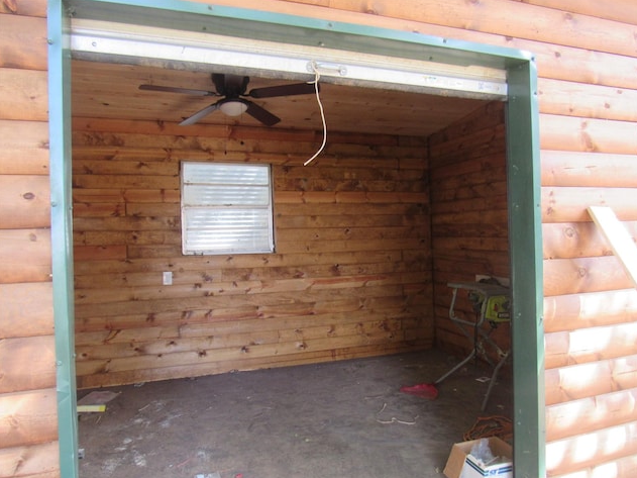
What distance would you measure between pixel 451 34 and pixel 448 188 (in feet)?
10.4

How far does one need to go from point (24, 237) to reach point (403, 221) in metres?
4.06

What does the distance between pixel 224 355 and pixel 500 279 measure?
2.87 m

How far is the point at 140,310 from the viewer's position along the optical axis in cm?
377

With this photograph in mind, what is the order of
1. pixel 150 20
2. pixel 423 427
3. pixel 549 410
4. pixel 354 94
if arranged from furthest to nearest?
pixel 354 94 → pixel 423 427 → pixel 549 410 → pixel 150 20

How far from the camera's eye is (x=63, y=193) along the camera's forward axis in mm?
1109

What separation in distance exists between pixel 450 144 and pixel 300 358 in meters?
2.99

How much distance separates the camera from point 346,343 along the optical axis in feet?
14.5

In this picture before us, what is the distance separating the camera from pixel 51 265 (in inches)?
43.4

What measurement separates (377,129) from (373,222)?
108 centimetres

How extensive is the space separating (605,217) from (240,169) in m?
3.28

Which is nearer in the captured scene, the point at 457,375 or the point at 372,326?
the point at 457,375

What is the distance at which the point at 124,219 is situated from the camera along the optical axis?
374 centimetres

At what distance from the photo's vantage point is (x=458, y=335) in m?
4.32

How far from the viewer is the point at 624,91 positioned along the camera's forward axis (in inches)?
70.3

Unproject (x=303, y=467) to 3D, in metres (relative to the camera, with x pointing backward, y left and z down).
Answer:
(-2.32, 0.09, 1.39)

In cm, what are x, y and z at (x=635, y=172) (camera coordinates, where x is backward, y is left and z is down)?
(-178, -148, -31)

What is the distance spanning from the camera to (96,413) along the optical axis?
10.2 ft

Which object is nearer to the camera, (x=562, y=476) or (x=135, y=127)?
(x=562, y=476)

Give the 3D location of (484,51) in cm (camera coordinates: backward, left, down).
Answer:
(-151, -65, -74)

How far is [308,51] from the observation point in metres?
1.36

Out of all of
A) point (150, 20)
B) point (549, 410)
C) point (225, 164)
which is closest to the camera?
point (150, 20)
